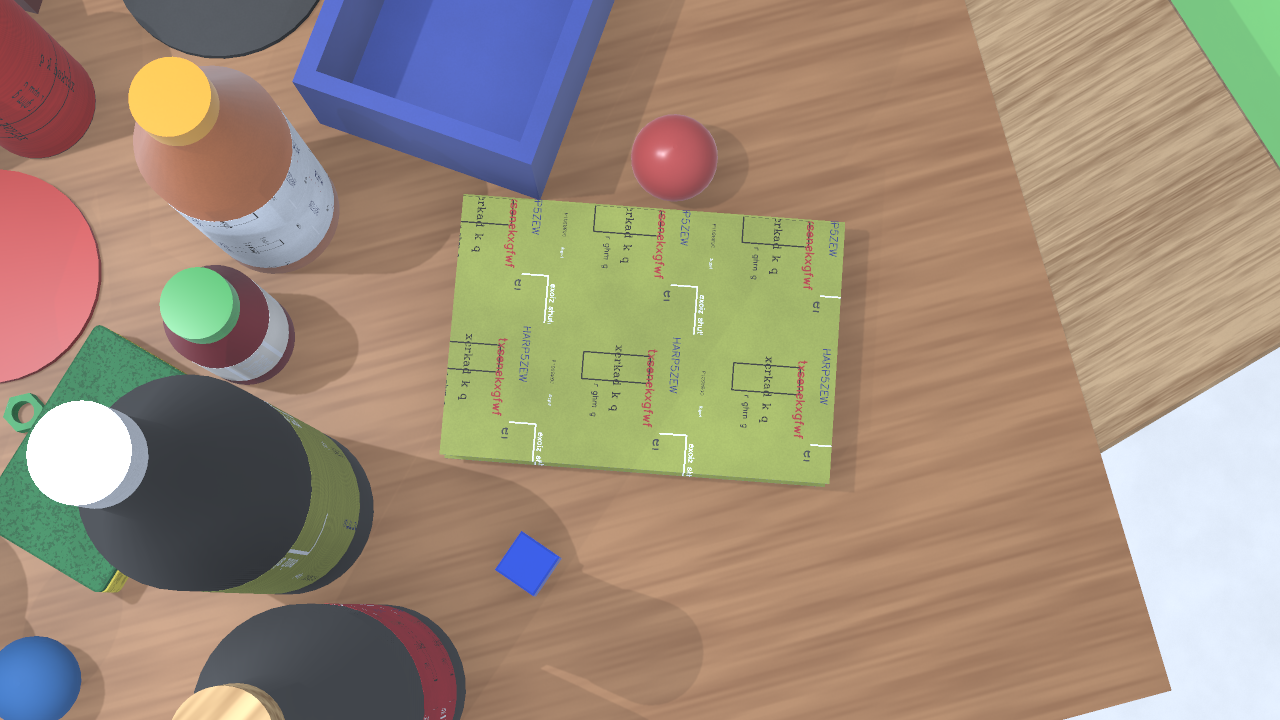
The ball located at (37, 679) has a depth from the camera of 746 mm.
From where the picture was taken, the block located at (528, 564) is about 770 mm away.
Measured point to point, the nut located at (15, 408) and the book located at (644, 340) are 290 mm apart.
Measured from the camera, the closer of the spot at pixel (1247, 640) and the spot at pixel (484, 310) is the spot at pixel (484, 310).
Measured from the camera, the book located at (644, 340) is 784 mm away.
The estimated depth of the nut located at (15, 408) from the camera is 796 mm.
Taking depth into account, the block located at (528, 564) and the spot at pixel (1189, 238) are 342 mm apart.
Measured from the camera, the spot at pixel (145, 194) is 815 mm away.
